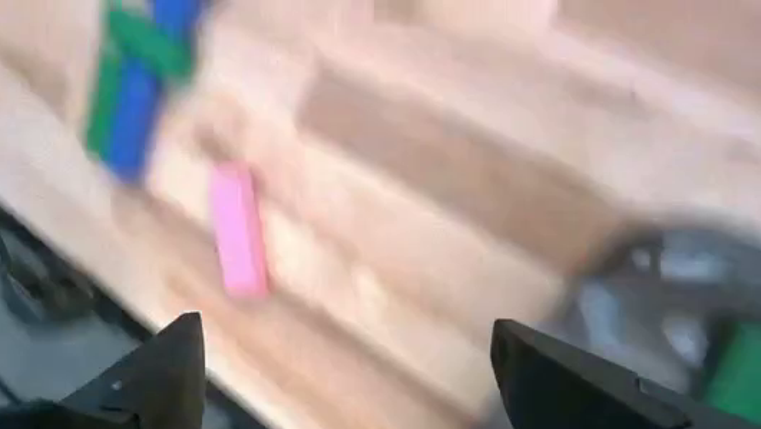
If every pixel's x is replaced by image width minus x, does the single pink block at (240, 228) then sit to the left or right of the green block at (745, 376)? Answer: right
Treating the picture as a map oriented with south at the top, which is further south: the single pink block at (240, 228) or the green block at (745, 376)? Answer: the single pink block
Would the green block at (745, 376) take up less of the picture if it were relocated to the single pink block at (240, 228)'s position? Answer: yes
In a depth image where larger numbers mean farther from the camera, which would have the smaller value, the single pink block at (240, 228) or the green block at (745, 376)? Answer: the green block
